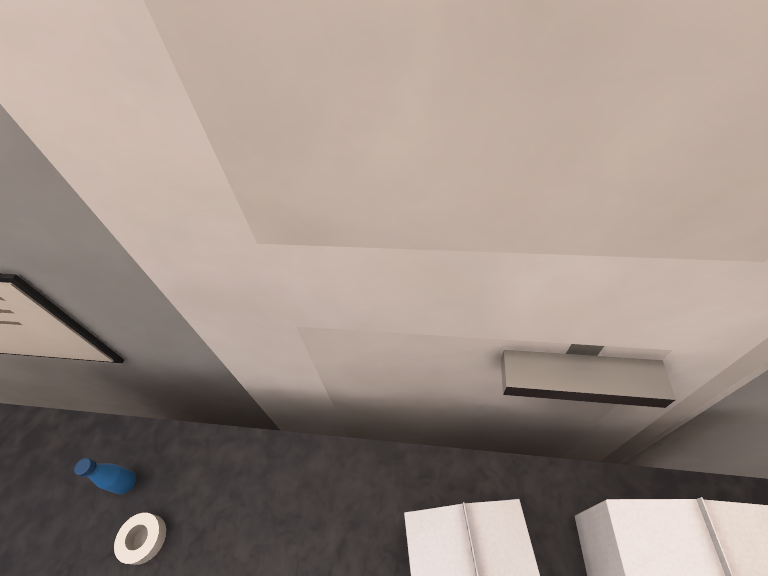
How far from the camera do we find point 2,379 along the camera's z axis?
5.111 feet

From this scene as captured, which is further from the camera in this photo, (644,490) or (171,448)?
(171,448)

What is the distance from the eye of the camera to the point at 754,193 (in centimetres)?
46.3

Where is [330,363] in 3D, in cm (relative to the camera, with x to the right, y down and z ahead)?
(-12.9, 18.2, 95.9)

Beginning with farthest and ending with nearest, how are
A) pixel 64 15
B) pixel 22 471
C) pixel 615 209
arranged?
pixel 22 471 → pixel 615 209 → pixel 64 15

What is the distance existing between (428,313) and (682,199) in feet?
1.34

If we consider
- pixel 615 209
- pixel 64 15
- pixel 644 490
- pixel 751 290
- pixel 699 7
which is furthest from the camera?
pixel 644 490

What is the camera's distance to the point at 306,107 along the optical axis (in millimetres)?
443

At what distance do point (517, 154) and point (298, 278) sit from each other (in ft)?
1.35

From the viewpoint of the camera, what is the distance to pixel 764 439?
1166 millimetres

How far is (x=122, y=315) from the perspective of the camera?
3.332 ft

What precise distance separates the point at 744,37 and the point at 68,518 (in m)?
1.36

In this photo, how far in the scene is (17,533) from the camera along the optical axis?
87.2 cm

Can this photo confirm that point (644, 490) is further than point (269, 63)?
Yes

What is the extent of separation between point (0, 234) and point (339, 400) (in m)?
0.85

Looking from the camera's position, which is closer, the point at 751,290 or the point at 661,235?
the point at 661,235

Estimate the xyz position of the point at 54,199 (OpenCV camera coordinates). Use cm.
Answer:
(-57.8, -15.5, 69.9)

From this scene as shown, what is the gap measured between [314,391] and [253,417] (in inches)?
23.60

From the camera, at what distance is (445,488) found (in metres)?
0.86

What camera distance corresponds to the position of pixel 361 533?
0.82m

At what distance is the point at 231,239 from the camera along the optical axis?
2.090 ft

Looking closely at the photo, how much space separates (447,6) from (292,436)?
0.90 m

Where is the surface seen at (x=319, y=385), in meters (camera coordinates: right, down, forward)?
(-0.174, 0.263, 1.076)
